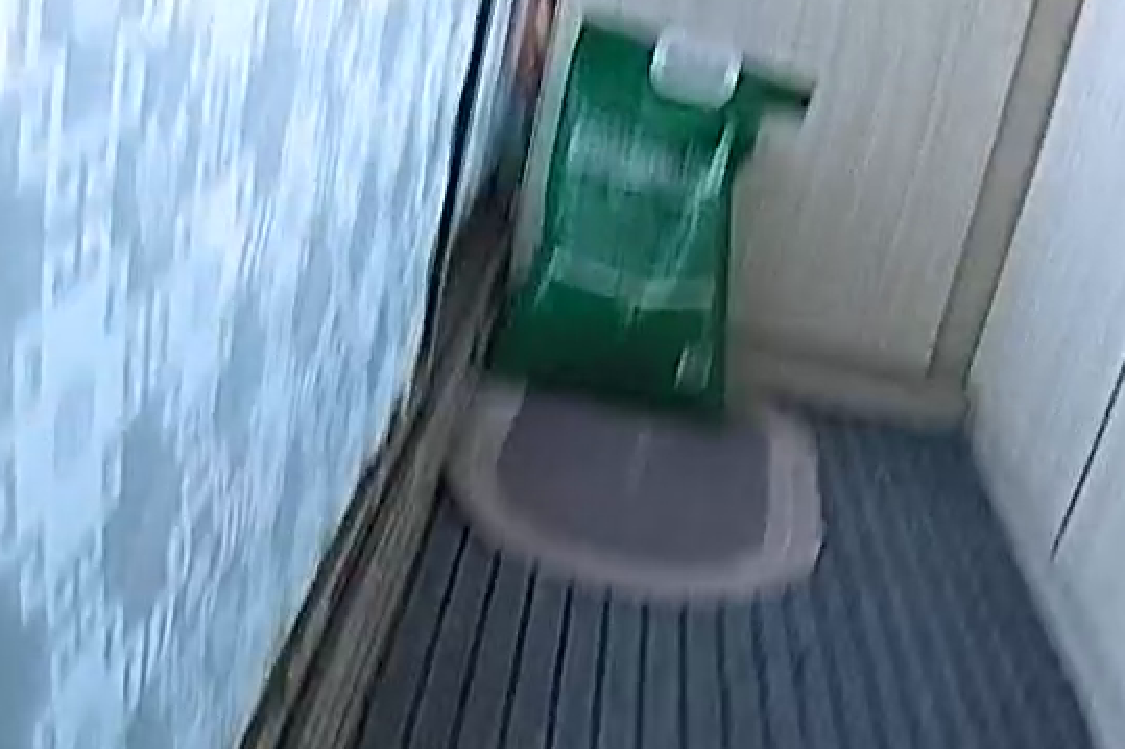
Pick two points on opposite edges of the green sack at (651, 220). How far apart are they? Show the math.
True size ≈ 40.7 cm
Opposite edges: (609, 393), (694, 46)
Size in the image = sqrt((694 - 609)^2 + (393 - 46)^2) = 357 px
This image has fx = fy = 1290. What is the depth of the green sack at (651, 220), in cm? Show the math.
Distance = focal length * true size / size in the image = 1290 * 40.7 / 357 = 147.1 cm
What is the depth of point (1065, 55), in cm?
136.6
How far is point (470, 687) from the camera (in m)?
0.944
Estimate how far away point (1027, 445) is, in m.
1.315
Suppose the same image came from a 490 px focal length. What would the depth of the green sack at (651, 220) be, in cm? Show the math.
Distance = focal length * true size / size in the image = 490 * 40.7 / 357 = 55.9 cm
